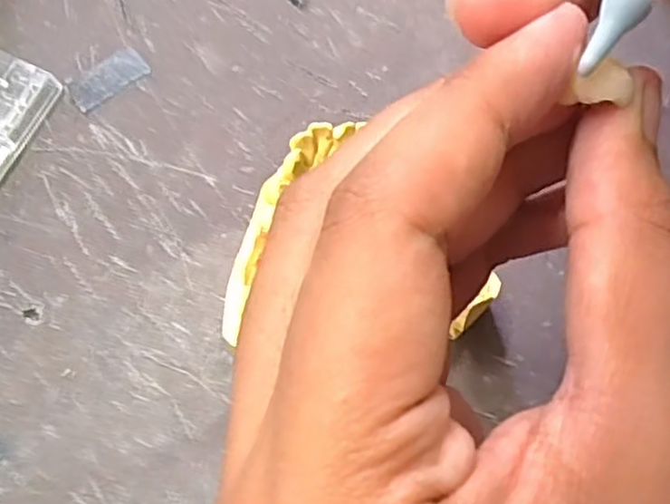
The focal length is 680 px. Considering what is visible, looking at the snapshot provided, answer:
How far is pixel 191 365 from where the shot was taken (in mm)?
174

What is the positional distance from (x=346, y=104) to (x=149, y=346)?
8.7 centimetres

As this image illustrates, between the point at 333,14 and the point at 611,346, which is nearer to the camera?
the point at 611,346

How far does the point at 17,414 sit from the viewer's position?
0.171 m

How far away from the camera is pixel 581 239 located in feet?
0.313

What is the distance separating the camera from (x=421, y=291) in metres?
0.078

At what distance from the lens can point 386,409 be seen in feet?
0.238

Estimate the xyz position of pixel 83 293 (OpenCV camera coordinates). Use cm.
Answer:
(-6.7, 1.1, 18.0)

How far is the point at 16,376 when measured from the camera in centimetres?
17.4

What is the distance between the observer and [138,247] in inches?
7.24

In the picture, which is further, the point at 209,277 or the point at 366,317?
the point at 209,277

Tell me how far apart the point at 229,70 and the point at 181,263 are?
0.060 m

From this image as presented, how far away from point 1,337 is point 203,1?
11.3cm

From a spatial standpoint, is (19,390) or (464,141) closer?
(464,141)

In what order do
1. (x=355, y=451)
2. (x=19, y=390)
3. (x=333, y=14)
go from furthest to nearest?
1. (x=333, y=14)
2. (x=19, y=390)
3. (x=355, y=451)

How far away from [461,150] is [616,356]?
3.3cm

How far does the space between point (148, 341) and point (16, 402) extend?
36 mm

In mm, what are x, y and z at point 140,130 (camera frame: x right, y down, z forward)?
(-55, -34, 193)

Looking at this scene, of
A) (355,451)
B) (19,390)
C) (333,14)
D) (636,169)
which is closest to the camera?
(355,451)

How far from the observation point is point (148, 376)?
174 mm

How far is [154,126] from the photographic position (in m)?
0.194

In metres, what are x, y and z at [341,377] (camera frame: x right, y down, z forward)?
(0.001, 0.014, 0.074)

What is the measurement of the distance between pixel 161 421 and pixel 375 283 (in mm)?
112
